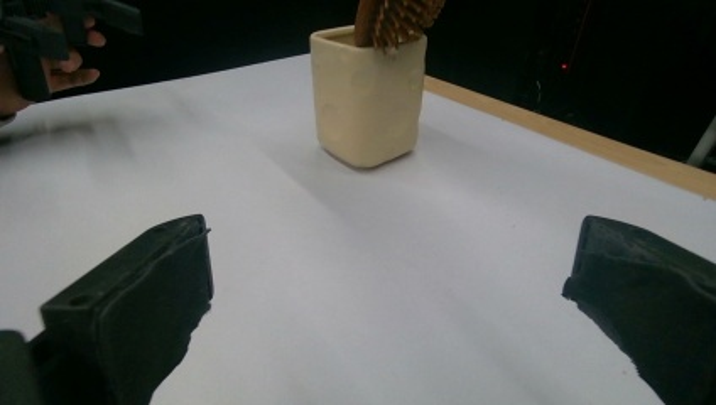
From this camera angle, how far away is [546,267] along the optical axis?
0.790 feet

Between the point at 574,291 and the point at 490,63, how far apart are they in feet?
5.44

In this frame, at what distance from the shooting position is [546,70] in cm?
178.0

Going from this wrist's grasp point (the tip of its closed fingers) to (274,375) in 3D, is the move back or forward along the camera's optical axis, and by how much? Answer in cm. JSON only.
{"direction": "forward", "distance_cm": 7.1}

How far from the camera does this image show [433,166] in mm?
350

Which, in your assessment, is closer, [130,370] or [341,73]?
[130,370]

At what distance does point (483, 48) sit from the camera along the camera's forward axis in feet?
4.98

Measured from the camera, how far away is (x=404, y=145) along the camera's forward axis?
35.0cm

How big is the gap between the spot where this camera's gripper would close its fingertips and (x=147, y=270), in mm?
66

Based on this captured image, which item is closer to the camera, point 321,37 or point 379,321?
point 379,321

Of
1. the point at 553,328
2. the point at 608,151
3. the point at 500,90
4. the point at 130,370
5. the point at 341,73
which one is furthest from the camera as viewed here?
the point at 500,90

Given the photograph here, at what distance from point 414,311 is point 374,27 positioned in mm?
205

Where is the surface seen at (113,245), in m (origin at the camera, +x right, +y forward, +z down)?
(-0.175, 0.262, 0.030)

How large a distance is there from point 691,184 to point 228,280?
1.394 ft

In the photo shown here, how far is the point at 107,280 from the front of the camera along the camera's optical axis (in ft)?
0.20

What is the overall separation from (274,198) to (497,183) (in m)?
0.20

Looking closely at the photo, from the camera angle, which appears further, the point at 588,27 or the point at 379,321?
the point at 588,27

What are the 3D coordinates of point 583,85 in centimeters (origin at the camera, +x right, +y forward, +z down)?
(106.6, 170.9, -55.7)

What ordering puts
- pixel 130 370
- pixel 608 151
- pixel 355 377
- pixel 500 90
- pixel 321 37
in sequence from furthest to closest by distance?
1. pixel 500 90
2. pixel 608 151
3. pixel 321 37
4. pixel 355 377
5. pixel 130 370

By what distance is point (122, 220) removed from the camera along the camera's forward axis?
0.940 feet

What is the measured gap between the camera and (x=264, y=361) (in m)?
0.19

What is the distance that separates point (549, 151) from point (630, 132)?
1377mm

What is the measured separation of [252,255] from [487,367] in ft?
0.53

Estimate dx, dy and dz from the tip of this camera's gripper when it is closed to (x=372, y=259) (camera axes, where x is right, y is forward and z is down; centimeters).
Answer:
(0.2, 13.8, 2.9)

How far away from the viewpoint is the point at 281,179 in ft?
1.09

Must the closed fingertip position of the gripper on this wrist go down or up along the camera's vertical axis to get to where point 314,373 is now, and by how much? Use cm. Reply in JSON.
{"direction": "down", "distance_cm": 7.8}

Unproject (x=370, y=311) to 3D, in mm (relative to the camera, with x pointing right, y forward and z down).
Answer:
(8, 215, 63)
